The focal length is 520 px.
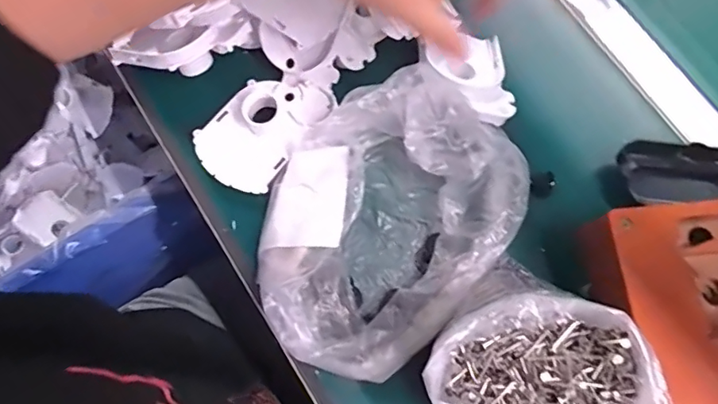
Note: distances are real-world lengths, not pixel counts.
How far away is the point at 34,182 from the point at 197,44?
1.469 feet

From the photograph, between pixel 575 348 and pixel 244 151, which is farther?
pixel 244 151

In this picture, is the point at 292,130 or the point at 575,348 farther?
the point at 292,130

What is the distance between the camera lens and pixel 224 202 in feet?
1.27

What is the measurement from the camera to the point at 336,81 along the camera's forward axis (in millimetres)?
401

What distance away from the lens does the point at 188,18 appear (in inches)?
14.69

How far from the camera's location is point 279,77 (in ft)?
1.35

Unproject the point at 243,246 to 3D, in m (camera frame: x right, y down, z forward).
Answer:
(-0.085, 0.033, 0.383)

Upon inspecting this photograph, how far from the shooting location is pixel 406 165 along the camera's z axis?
15.64 inches

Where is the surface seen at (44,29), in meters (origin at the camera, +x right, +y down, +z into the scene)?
(-0.154, -0.084, 0.254)

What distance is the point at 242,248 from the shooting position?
1.256 feet

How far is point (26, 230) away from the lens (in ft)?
2.24

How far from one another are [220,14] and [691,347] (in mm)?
379

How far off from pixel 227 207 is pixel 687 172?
0.35 metres

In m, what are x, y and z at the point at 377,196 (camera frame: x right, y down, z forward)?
(0.014, -0.004, 0.391)

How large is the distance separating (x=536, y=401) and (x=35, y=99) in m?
0.33

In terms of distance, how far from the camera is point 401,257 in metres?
0.38

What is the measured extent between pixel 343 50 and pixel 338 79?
0.071 ft

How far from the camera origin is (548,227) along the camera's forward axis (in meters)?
0.39

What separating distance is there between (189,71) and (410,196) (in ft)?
0.64
